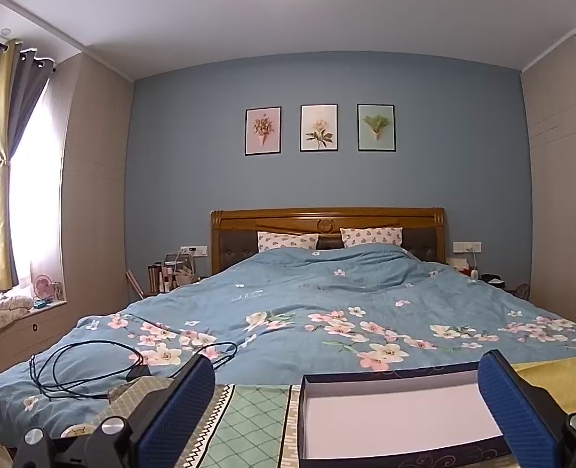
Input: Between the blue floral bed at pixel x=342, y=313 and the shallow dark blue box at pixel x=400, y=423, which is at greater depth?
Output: The blue floral bed.
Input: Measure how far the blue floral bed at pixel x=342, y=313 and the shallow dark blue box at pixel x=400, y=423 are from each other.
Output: Approx. 67.7 centimeters.
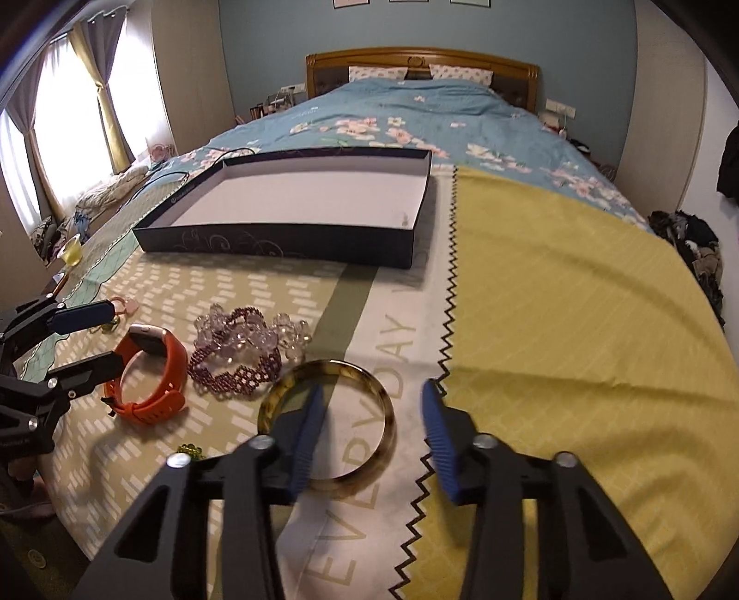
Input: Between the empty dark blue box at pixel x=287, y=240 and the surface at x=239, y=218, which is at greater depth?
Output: The surface at x=239, y=218.
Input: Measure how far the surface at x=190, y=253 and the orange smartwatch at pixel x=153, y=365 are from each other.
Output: Approx. 12.6 centimeters.
